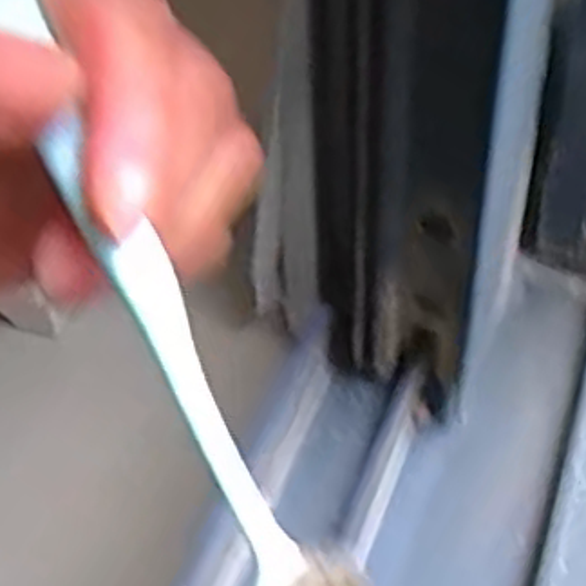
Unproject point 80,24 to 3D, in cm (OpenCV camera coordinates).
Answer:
(-3.6, -4.6, 17.3)

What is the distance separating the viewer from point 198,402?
0.543ft

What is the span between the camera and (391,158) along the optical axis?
0.674ft

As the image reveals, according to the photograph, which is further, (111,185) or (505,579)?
(505,579)

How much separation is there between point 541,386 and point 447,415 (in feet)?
0.114

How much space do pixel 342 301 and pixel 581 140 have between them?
7.5cm

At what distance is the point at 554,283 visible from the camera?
29.1 cm

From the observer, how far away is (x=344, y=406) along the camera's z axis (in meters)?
0.256

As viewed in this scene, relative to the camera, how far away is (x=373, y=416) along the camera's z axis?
252 millimetres

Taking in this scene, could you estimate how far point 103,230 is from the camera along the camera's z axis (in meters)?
0.164

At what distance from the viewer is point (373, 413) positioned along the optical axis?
25.2 cm

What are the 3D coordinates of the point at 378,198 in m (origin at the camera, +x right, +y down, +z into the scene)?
(0.018, -0.020, 0.214)

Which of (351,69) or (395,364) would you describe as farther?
(395,364)

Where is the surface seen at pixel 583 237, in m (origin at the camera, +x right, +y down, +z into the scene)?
(0.081, -0.015, 0.281)

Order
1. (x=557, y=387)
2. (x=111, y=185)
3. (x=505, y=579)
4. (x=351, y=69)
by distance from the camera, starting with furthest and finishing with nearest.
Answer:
1. (x=557, y=387)
2. (x=505, y=579)
3. (x=351, y=69)
4. (x=111, y=185)

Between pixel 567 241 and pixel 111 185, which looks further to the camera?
pixel 567 241

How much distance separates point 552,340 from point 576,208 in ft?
0.122

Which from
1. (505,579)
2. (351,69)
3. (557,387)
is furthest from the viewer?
(557,387)

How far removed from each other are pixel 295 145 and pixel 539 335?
3.75 inches

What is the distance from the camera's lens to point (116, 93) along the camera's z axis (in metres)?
0.162

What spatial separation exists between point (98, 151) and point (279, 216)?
0.091 meters

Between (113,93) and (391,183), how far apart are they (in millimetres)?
68

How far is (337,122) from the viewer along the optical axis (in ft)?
0.717
